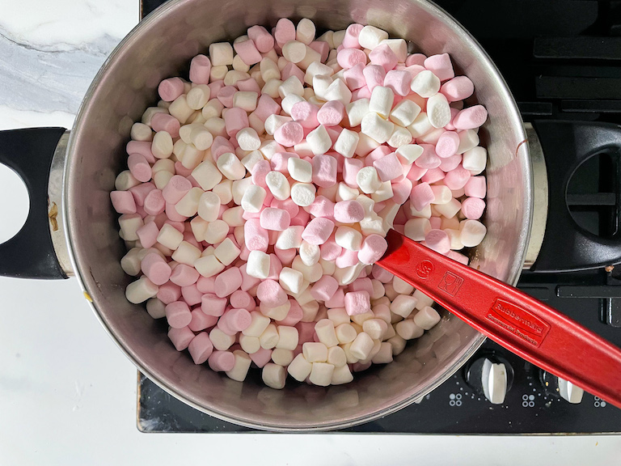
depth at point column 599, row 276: 52 cm.
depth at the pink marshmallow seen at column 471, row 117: 50 cm.
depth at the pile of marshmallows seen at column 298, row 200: 49 cm.
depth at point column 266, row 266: 49 cm.
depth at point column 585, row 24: 54 cm.
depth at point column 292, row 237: 50 cm.
